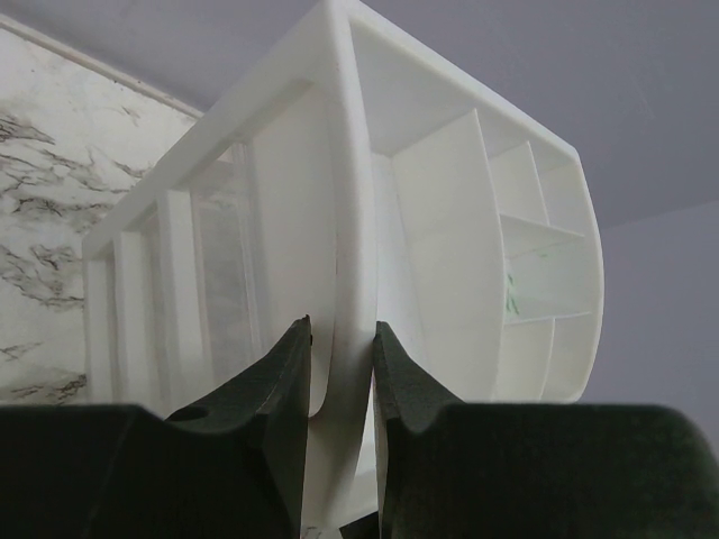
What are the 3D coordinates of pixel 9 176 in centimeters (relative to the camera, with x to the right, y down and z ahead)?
(-23.4, -6.5, 28.8)

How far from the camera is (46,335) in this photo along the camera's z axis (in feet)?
0.926

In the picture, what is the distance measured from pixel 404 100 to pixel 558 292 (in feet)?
0.531

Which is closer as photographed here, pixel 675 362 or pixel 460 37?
pixel 460 37

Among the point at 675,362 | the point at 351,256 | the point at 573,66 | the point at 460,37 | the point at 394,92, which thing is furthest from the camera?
the point at 675,362

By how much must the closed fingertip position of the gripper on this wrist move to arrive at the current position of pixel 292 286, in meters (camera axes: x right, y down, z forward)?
(-0.018, -0.015, 0.008)

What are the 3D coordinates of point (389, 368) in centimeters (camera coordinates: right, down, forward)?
(0.6, 2.1, 9.9)

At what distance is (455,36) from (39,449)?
0.380 m

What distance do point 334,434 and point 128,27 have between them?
34.9cm

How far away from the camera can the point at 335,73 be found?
0.137m

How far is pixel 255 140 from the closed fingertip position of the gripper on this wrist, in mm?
84

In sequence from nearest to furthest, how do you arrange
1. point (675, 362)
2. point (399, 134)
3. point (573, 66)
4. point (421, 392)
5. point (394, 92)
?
point (421, 392) → point (394, 92) → point (399, 134) → point (573, 66) → point (675, 362)

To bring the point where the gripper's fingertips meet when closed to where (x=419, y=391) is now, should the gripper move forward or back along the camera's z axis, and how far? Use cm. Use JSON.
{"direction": "back", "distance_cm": 6.3}

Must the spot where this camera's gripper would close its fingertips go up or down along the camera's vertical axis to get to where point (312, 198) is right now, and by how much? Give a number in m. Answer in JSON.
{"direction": "up", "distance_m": 0.045}

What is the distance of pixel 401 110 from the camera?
0.708 ft

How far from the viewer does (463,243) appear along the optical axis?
8.80 inches

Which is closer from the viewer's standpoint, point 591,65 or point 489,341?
point 489,341

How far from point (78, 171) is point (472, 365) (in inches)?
12.05

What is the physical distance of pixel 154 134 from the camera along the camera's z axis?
36.8cm

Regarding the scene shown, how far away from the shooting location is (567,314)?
0.920 feet

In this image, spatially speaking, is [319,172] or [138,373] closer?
[319,172]

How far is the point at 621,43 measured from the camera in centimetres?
35.0

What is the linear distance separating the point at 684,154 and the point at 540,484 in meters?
0.609

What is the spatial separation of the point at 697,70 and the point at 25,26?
0.539 metres

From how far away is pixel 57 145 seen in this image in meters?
0.313

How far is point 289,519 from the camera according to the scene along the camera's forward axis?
0.097 m

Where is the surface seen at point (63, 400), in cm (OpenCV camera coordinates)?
(-19.3, 8.1, 28.1)
